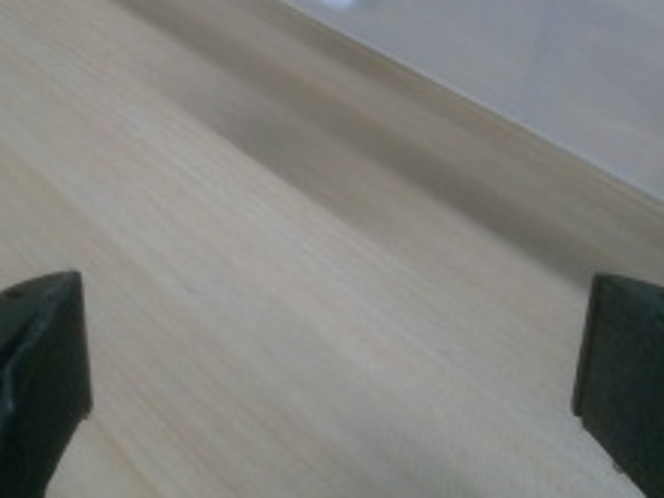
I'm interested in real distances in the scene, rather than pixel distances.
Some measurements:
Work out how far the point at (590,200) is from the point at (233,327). 10.0 cm.
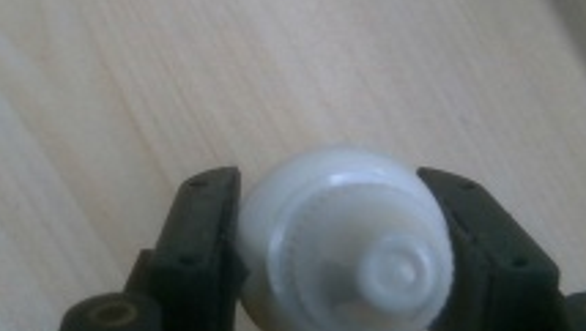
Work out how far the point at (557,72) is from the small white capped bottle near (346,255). 10.7 cm.
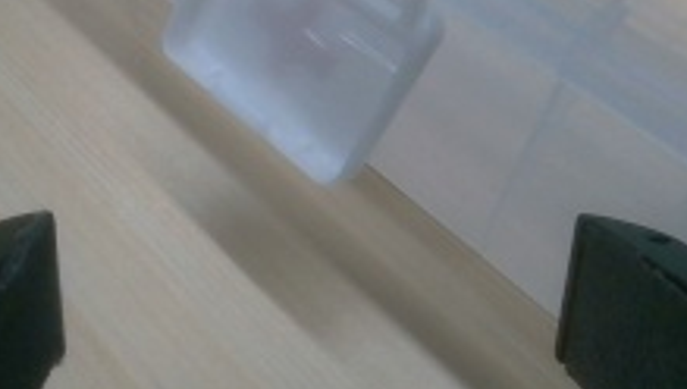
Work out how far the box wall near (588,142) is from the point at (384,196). 8.6 cm.
